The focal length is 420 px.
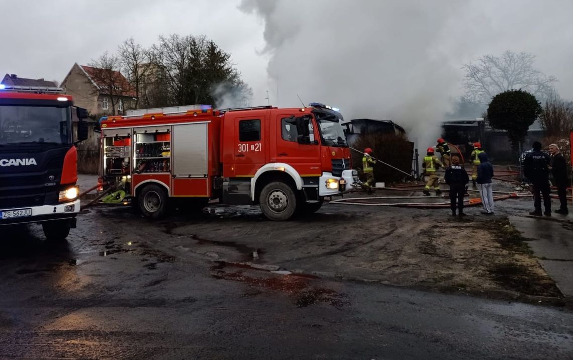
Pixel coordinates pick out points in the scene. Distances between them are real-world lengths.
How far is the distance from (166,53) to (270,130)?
20463mm

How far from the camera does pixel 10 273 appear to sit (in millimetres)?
5684

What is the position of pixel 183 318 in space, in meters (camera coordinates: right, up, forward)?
(-0.96, -1.28, 3.88)

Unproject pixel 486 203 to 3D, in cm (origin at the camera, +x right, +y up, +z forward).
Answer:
(456, -54, 956)

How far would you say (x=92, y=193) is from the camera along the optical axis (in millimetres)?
16875

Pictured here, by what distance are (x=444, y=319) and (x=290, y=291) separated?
1.65 meters

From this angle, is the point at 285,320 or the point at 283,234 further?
the point at 283,234

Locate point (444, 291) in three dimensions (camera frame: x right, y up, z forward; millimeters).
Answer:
(1734, -1231, 4613)

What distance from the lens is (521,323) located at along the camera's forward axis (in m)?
3.69

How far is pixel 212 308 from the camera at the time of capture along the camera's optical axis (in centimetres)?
415

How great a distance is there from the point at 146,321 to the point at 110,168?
7915 mm

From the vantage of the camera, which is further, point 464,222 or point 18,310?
point 464,222

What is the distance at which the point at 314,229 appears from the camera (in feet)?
27.4

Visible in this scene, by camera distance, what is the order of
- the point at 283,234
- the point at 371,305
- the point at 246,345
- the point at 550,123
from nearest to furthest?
the point at 246,345 → the point at 371,305 → the point at 283,234 → the point at 550,123

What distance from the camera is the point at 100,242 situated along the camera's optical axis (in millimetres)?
7770

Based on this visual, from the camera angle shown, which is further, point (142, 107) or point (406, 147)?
point (142, 107)

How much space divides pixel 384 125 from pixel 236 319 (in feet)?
51.8

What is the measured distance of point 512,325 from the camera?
12.0 feet

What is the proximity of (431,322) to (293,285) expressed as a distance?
67.0 inches

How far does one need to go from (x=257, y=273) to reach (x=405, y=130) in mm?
17805

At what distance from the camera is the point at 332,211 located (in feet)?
35.0

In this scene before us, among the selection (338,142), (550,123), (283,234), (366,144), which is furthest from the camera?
(550,123)

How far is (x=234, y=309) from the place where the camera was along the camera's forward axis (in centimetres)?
411
